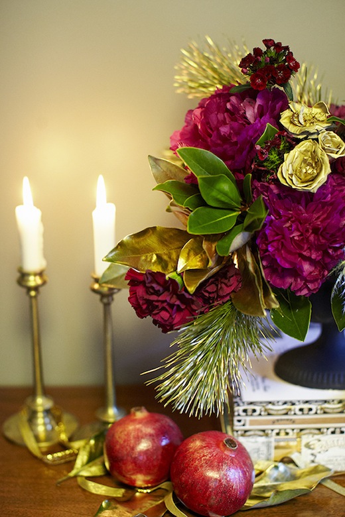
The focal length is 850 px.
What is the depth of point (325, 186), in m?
0.86
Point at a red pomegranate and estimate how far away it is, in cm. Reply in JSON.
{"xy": [212, 474], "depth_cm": 89.1}
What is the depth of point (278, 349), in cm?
107.4
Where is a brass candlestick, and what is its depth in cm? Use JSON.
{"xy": [109, 362], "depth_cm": 108.1}
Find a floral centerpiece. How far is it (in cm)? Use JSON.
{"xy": [239, 219], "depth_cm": 89.4}
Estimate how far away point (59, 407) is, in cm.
116.2
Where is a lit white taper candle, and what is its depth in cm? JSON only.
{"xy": [103, 228], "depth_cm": 102.7}
